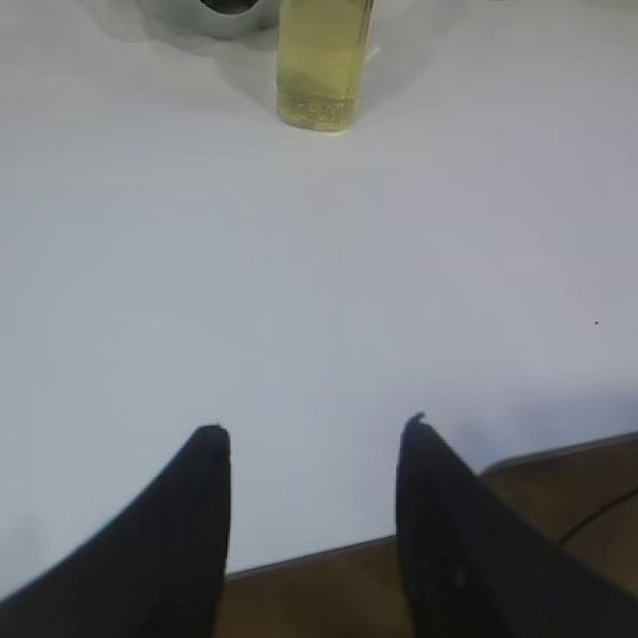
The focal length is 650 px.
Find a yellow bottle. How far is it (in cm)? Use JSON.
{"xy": [322, 32], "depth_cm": 42.1}
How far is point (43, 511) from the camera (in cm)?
33.2
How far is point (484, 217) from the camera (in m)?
0.453
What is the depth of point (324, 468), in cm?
35.2
